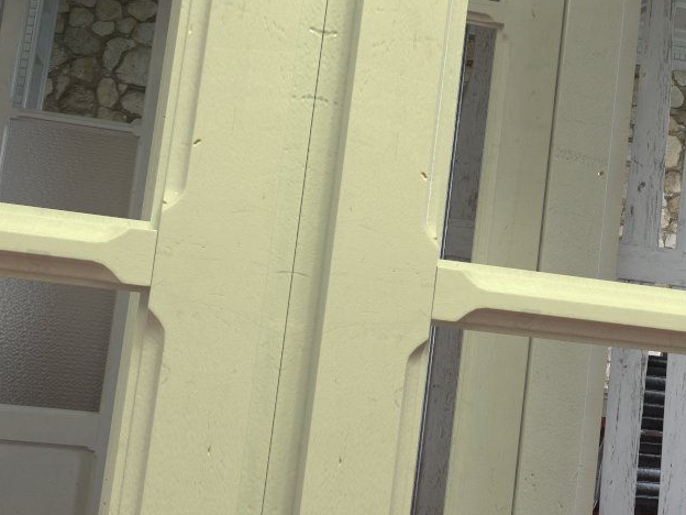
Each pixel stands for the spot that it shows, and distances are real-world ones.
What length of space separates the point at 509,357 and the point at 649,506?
2.50 m

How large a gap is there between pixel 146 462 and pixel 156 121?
0.92m

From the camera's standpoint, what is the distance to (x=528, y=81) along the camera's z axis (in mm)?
1505

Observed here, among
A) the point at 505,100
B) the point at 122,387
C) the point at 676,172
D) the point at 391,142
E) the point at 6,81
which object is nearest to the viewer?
the point at 391,142

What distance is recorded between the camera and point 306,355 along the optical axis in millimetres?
596

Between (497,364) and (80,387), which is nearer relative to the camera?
(497,364)

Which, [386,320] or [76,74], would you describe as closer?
[386,320]

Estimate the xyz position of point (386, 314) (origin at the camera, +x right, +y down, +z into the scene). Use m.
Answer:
(0.03, 0.03, 0.58)

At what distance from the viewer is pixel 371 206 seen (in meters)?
0.58

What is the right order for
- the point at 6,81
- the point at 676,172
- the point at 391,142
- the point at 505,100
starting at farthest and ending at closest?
1. the point at 676,172
2. the point at 6,81
3. the point at 505,100
4. the point at 391,142

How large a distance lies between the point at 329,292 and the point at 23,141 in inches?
96.3

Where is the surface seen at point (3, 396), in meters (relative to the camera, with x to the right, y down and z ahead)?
(-0.96, 0.39, 2.81)

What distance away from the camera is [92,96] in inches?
112

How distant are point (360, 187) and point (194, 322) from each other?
0.12m

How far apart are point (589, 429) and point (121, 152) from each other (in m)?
1.79

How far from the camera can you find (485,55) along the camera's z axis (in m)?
3.10

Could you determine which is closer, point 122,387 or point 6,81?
point 122,387

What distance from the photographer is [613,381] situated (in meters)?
3.19

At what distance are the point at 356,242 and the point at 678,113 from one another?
630 centimetres

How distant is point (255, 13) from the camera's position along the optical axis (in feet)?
1.85

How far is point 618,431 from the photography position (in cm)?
320

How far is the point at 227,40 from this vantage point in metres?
0.56

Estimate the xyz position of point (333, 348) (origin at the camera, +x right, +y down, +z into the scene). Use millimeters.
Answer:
(-5, 53, 575)
